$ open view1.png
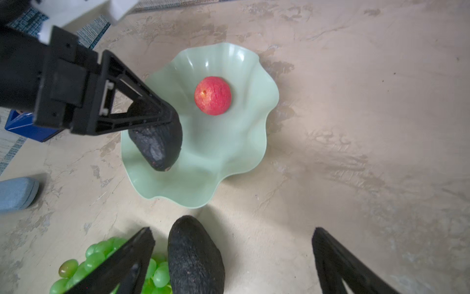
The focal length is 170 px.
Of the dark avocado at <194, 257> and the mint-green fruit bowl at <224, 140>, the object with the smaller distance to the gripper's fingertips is the dark avocado.
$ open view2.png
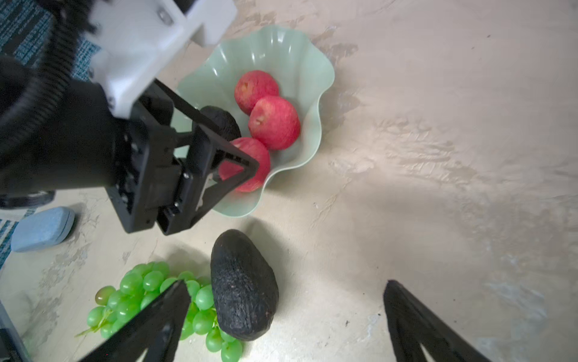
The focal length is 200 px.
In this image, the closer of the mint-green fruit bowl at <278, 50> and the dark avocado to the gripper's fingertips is the dark avocado.
